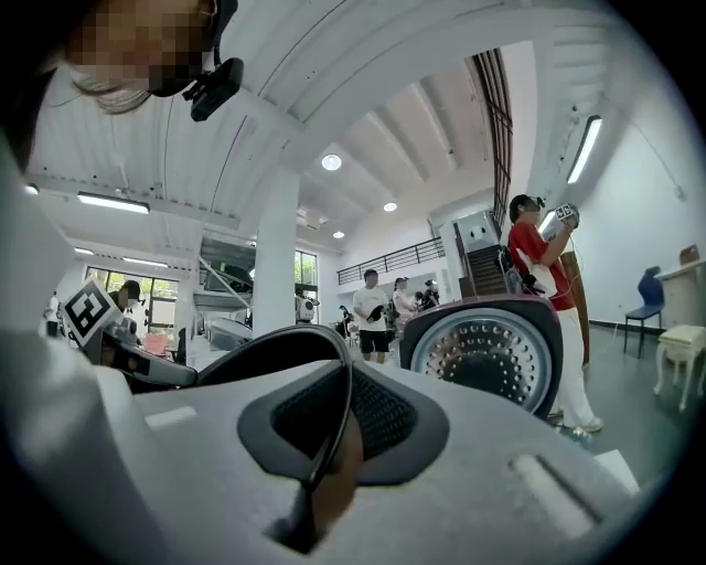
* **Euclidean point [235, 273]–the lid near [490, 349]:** 57 in
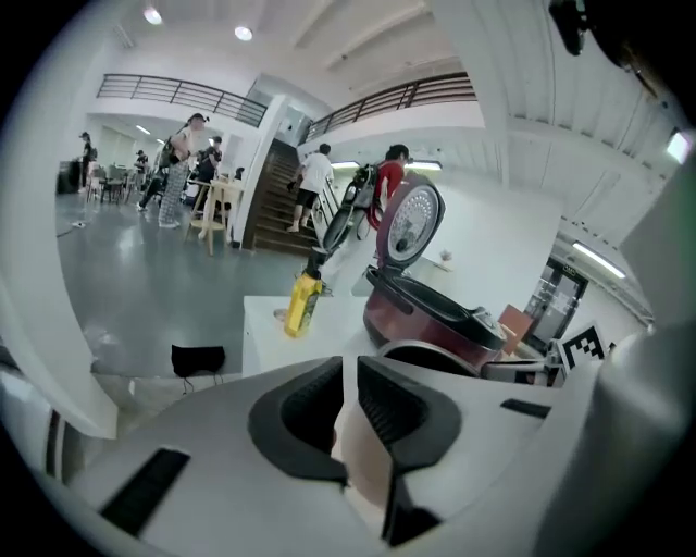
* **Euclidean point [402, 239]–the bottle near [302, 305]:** 13 in
